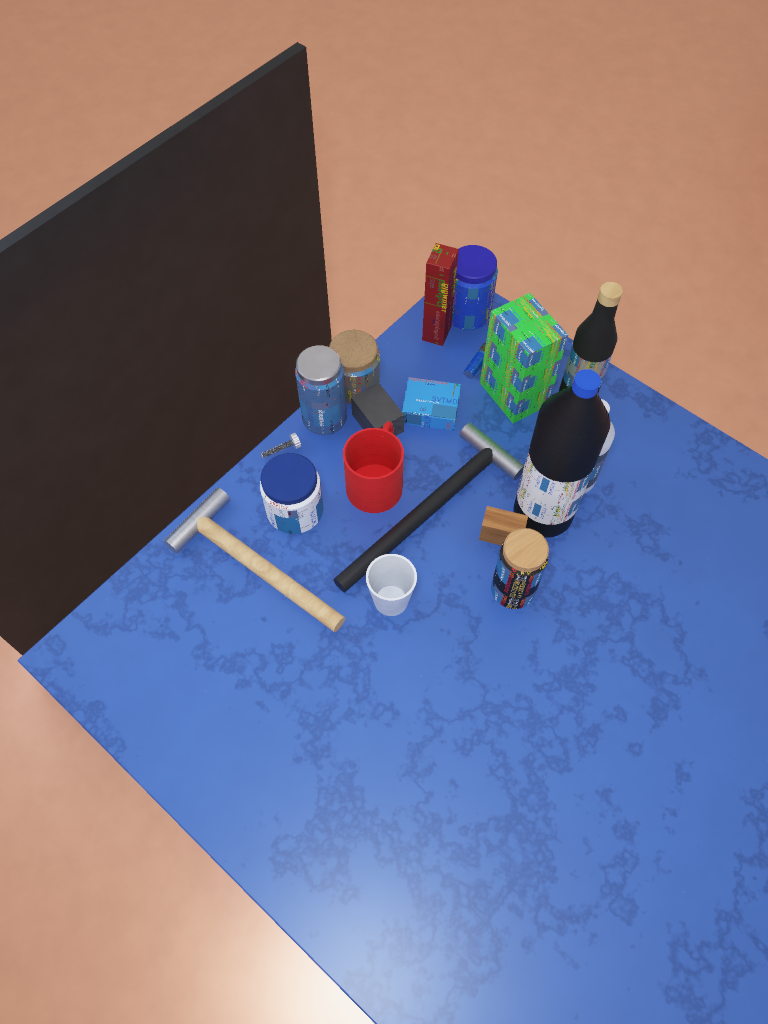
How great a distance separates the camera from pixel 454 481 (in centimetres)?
123.3

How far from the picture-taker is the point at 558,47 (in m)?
2.92

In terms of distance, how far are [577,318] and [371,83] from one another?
1.18 m

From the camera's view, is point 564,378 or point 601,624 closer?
point 601,624

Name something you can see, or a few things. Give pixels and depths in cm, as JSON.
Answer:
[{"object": "box", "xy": [522, 356], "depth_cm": 118.4}, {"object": "jar", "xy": [291, 493], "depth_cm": 114.0}]

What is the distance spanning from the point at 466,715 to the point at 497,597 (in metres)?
0.17

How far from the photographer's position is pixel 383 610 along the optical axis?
44.85 inches

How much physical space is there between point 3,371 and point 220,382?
0.52 metres

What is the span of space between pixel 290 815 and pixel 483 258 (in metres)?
0.86

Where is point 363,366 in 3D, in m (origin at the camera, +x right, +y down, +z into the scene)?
(-0.030, -0.216, 1.253)

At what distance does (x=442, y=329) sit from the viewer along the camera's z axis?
53.23 inches

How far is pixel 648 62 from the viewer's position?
2876mm

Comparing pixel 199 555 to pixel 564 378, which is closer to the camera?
pixel 199 555

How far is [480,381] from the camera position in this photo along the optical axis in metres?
1.34

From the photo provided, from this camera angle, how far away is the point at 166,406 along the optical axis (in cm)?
163.7

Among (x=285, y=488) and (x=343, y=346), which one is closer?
(x=285, y=488)

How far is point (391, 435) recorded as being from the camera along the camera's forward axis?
1.19 meters

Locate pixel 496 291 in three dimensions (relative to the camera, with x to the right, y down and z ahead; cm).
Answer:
(31.7, -62.2, 237.5)
